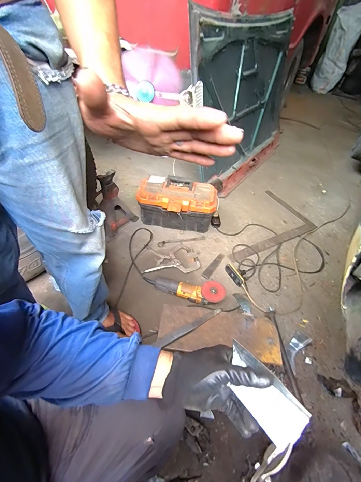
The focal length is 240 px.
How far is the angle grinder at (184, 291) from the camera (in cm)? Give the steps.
Edges: (148, 282), (225, 288)
Real size across the line of sight ≈ 30.7 cm
Size in the image = √((225 - 148)² + (288 - 282)²) = 77 px
Depth = focal length · real size / size in the image = 240 · 30.7 / 77 = 95.7 cm
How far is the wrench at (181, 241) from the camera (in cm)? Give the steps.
Edges: (157, 245), (205, 236)
Real size across the line of sight ≈ 24.5 cm
Size in the image = √((205 - 157)² + (245 - 236)²) = 49 px
Depth = focal length · real size / size in the image = 240 · 24.5 / 49 = 120.0 cm
